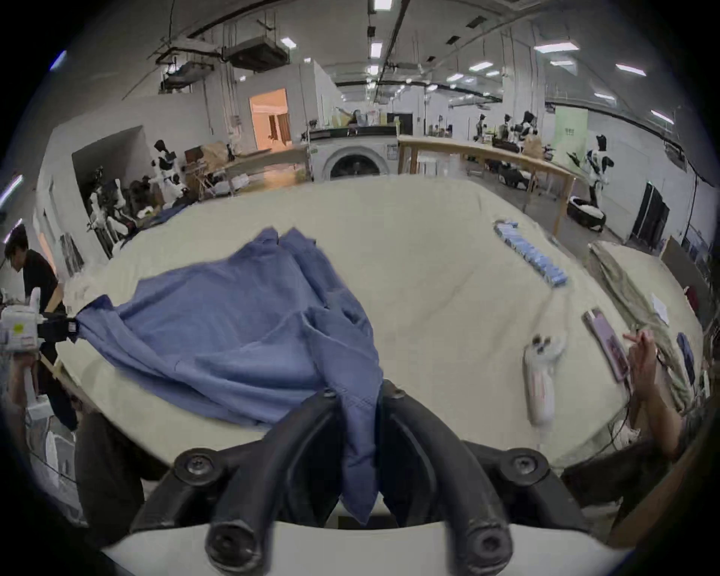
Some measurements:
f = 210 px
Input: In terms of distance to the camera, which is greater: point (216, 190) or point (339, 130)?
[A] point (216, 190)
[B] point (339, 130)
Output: [A]
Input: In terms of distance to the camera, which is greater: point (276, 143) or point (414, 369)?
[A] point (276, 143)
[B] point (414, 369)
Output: [A]
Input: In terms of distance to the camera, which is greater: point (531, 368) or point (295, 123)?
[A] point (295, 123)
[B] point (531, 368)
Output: [A]
